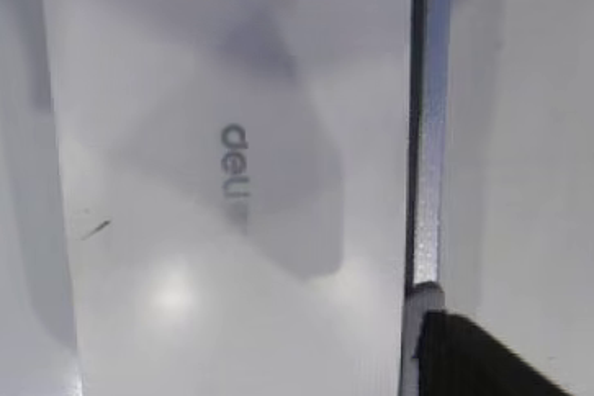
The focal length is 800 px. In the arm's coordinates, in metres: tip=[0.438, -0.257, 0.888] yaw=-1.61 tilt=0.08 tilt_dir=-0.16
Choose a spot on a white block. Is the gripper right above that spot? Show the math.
White block: at (226, 130)
Going straight down, the gripper lands at: (184, 275)
Offset right in the image ≈ 0.008 m
Offset up in the image ≈ 0.028 m
Image right, in the arm's axes = (cos(yaw), sin(yaw)) = (cos(-1.61), sin(-1.61)) = (-0.039, -0.999)
Image up, in the arm's axes = (-sin(yaw), cos(yaw)) = (0.999, -0.039)
Move = offset right * image right + offset up * image up = 0.008 * (-0.039, -0.999) + 0.028 * (0.999, -0.039) = (0.028, -0.009) m
Target = tip + move = (0.438, -0.257) + (0.028, -0.009) = (0.466, -0.266) m
Length of the move = sqrt(0.028^2 + (-0.009)^2) = 0.029 m
Lined up (within 0.02 m)? 0.029 >= 0.02, so no
